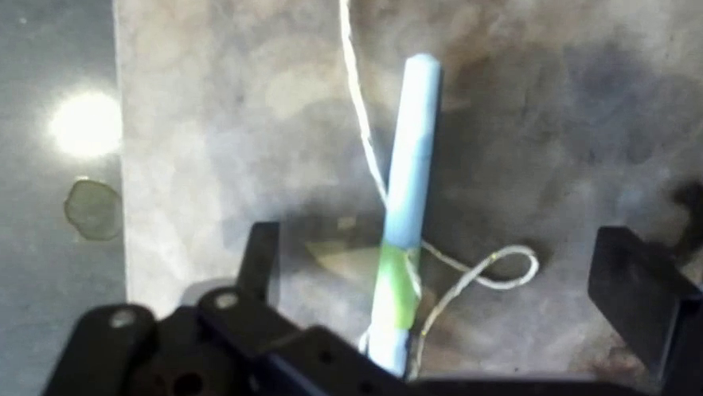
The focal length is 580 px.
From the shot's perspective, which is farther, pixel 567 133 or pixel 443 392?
pixel 567 133

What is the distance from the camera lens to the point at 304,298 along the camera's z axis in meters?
0.170

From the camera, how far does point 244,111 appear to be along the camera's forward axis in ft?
0.489

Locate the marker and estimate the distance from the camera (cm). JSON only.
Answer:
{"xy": [409, 154], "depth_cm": 15.1}

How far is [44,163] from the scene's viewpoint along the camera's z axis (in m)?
0.152

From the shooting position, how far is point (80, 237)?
160 mm

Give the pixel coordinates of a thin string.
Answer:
[346,33]

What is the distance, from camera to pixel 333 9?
141mm

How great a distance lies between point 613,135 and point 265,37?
94 millimetres

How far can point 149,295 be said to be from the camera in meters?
0.167

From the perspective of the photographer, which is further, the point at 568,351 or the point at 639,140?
the point at 568,351

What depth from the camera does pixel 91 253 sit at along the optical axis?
162mm

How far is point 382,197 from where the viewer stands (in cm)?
15.9

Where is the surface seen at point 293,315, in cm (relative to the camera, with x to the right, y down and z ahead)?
(-1.7, 3.5, 17.2)

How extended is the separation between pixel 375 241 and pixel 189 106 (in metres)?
0.062

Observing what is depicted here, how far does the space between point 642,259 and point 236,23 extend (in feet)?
0.367

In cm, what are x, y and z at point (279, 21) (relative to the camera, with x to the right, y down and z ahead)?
(-1.8, -4.3, 14.1)

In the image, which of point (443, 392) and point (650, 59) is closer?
point (443, 392)

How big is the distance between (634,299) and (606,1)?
72mm
